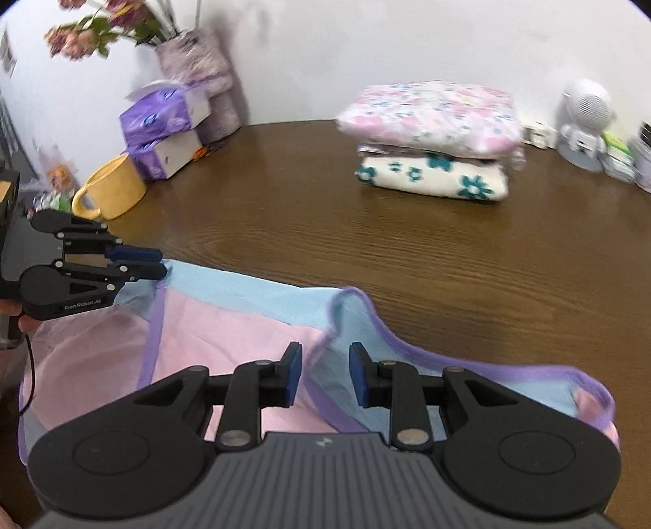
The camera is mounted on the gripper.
range to the stack stand purple tissue packs at <163, 130>:
40 cm.
estimated depth of the yellow mug at <114, 189>:
39 cm.
deeper object, the spot at <169, 245> vs the spot at <220, 62>:
The spot at <220, 62>.
